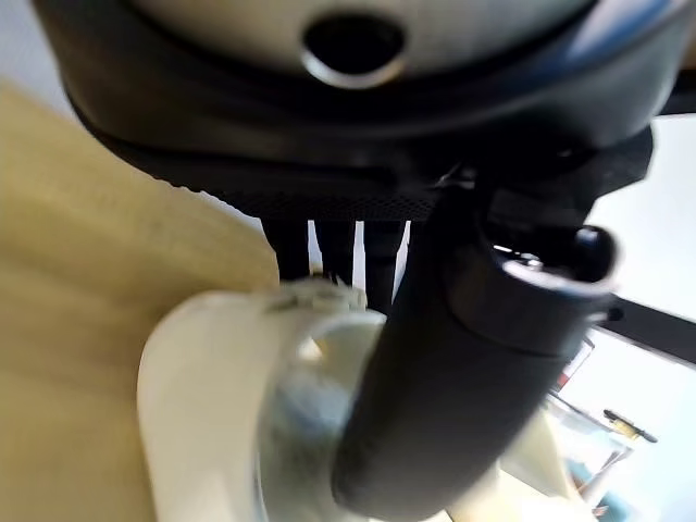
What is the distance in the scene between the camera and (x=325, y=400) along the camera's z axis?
142 millimetres

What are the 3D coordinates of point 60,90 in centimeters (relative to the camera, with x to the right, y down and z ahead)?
(-17.5, -10.5, 18.7)

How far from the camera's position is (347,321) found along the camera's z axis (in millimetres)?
121

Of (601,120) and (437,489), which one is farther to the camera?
(437,489)

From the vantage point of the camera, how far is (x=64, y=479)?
10.7 cm

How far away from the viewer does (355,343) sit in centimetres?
13.1

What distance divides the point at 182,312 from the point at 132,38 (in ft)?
0.433

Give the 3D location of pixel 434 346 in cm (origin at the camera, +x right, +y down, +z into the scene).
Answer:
(1.2, 1.3, 5.8)

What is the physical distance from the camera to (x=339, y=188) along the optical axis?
0.060m

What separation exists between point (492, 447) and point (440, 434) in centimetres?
1.2

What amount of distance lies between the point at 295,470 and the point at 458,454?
84 mm

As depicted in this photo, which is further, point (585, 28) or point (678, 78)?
point (678, 78)

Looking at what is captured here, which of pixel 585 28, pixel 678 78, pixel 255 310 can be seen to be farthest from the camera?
pixel 255 310

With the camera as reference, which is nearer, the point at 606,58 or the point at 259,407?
the point at 606,58

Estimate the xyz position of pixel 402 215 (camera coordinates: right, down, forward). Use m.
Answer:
(0.010, -0.014, 0.081)

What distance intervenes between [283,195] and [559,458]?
22.4 cm

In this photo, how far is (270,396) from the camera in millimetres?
104

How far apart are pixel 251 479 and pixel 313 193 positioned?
0.093 metres

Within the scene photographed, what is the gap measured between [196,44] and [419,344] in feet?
0.182

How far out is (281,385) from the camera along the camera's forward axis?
0.143 m

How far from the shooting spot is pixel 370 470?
0.084 metres

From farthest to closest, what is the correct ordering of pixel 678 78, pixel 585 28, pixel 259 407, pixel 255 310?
pixel 255 310 > pixel 259 407 > pixel 678 78 > pixel 585 28

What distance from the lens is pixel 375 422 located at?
0.246 feet
